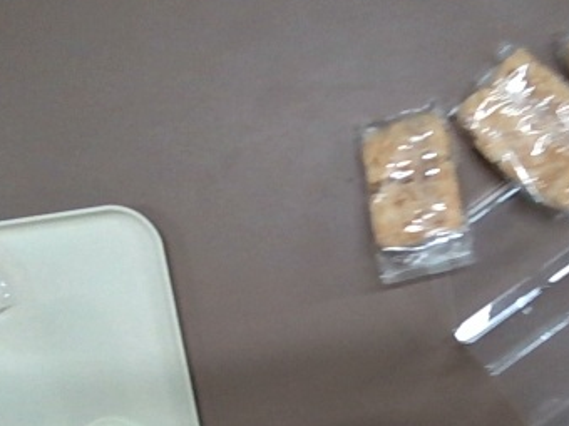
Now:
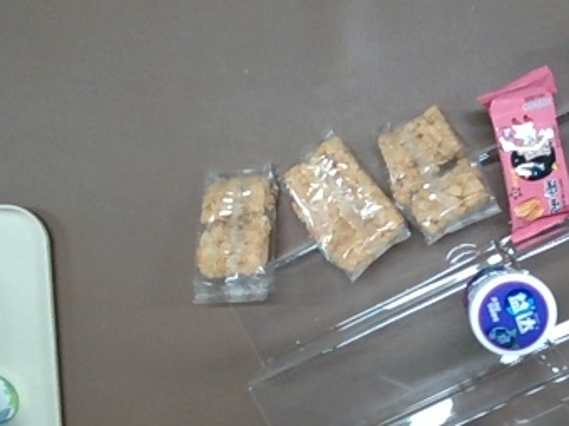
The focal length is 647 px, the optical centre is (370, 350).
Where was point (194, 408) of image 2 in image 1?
[374, 420]
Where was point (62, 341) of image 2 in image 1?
[195, 370]
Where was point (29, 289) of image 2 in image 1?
[143, 312]
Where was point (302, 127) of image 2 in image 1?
[466, 48]
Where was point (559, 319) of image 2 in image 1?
out of view
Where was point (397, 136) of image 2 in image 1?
out of view
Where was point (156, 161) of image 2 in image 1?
[287, 119]
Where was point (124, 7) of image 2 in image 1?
out of view
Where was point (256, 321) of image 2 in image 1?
[439, 298]
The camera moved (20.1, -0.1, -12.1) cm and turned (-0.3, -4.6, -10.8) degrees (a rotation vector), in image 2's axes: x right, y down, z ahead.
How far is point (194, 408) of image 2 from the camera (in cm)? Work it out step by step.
Match in image 1: (374, 420)
Lens distortion: small
Corrected for the turn = (374, 420) rotated by (0.3, 4.6, 10.8) degrees = (413, 421)
Disparity in x = 413 − 194 = 219 px
Pixels from centre = 413 − 370 = 43 px
Depth = (focal length × move right − pixels from centre × move ahead) ÷ disparity = (647 × 20.1 − 43 × (-12.1)) ÷ 219 = (13004.7 − (-520.3)) ÷ 219 = 13525 ÷ 219 = 61.8 cm
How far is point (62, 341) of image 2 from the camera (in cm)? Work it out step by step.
Match in image 1: (195, 370)
Lens distortion: small
Corrected for the turn = (195, 370) rotated by (0.3, 4.6, 10.8) degrees = (249, 339)
Disparity in x = 249 − 62 = 187 px
Pixels from centre = 249 − 370 = -121 px
Depth = (focal length × move right − pixels from centre × move ahead) ÷ disparity = (647 × 20.1 − (-121) × (-12.1)) ÷ 187 = (13004.7 − 1464.1) ÷ 187 = 11540.6 ÷ 187 = 61.7 cm
